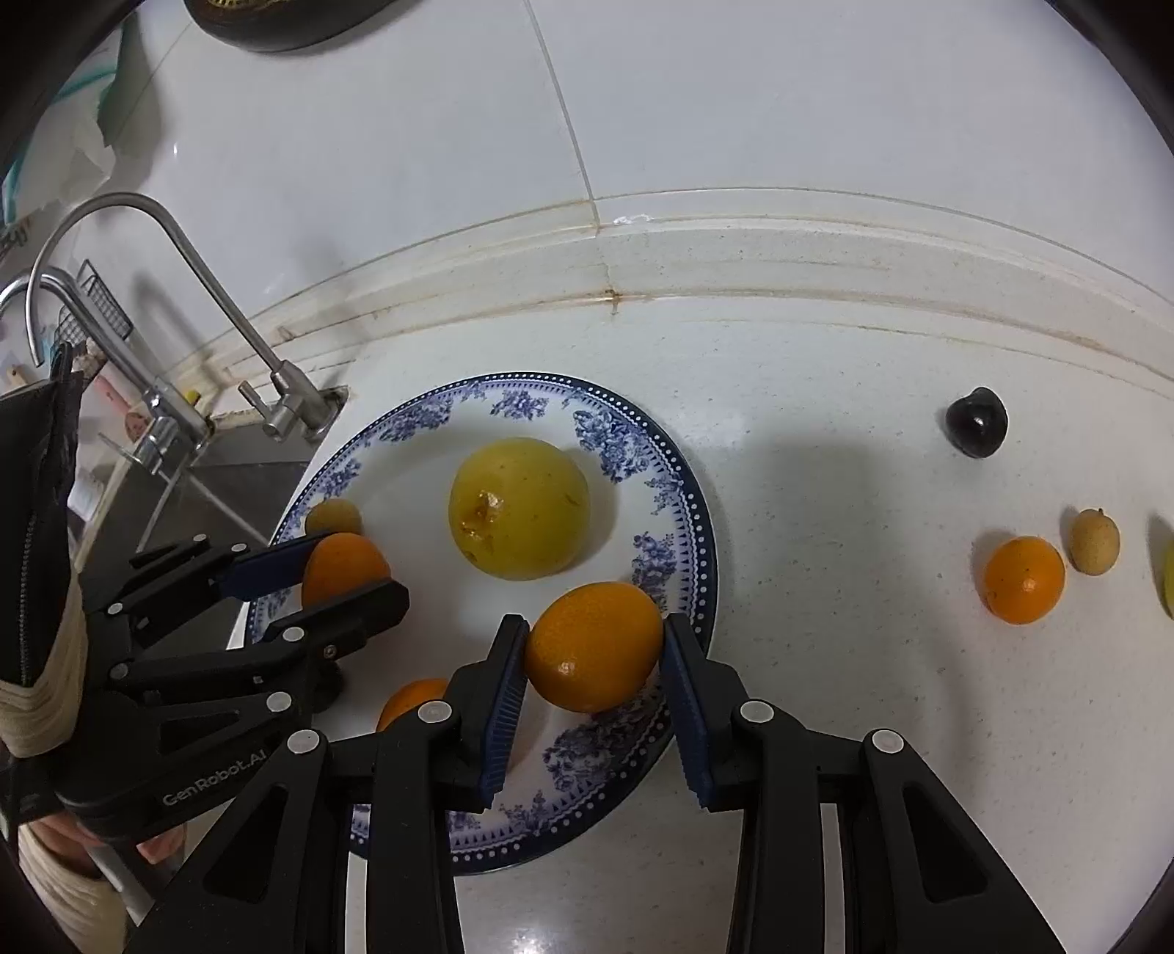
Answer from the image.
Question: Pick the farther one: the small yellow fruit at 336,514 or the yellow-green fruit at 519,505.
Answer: the small yellow fruit

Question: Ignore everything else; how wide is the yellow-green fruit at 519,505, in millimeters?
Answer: 45 millimeters

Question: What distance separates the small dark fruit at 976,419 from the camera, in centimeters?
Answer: 13.0 centimeters

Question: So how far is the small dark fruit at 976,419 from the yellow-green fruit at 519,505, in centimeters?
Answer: 17.7 centimeters

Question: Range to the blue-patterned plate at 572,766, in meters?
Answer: 0.116 meters

